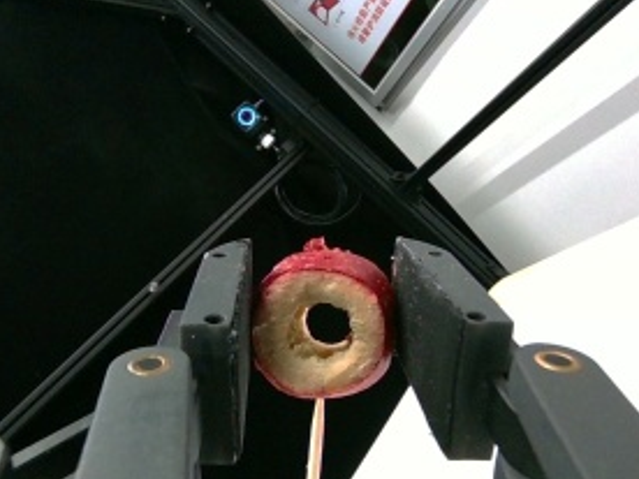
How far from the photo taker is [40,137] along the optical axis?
4.421ft

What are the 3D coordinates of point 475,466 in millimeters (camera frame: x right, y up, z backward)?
(111, -162, -363)

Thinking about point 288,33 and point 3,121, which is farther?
point 288,33

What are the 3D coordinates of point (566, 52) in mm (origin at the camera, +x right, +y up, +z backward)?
(500, 382, -1067)

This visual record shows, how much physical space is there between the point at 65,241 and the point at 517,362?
1.411 meters

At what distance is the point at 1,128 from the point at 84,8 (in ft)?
1.560

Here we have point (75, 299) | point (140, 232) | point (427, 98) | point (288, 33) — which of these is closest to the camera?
point (75, 299)

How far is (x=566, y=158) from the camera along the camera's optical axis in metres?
1.550

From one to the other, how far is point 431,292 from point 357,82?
1.839 meters

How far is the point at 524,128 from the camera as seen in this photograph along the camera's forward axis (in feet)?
5.205

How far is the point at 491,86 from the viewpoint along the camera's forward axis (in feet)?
5.154

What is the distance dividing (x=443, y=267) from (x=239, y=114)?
165.9 centimetres

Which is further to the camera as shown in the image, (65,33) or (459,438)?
(65,33)

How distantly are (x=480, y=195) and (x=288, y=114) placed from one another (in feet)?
2.391

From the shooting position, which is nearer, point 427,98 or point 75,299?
point 75,299

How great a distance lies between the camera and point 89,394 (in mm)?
1173

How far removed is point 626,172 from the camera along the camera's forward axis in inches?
57.61

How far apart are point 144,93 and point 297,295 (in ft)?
5.251

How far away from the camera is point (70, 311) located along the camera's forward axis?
4.074 ft

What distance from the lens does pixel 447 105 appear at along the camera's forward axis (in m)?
1.689

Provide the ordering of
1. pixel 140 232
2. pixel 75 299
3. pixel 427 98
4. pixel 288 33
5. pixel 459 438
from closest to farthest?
1. pixel 459 438
2. pixel 75 299
3. pixel 140 232
4. pixel 288 33
5. pixel 427 98

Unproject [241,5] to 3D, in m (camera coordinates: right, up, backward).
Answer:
(-0.249, 0.745, -1.599)

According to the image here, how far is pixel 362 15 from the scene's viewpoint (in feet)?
5.547
